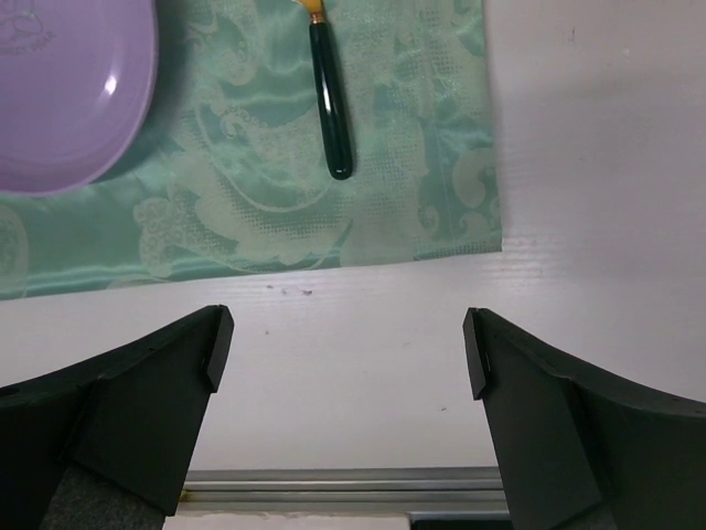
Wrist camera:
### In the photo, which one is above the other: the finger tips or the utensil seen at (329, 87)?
the utensil seen at (329, 87)

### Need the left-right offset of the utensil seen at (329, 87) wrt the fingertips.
0.5 in to the left

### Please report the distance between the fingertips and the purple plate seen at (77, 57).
9.0 in

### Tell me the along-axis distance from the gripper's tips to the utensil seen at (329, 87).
5.4 in

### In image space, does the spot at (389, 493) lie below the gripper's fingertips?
yes

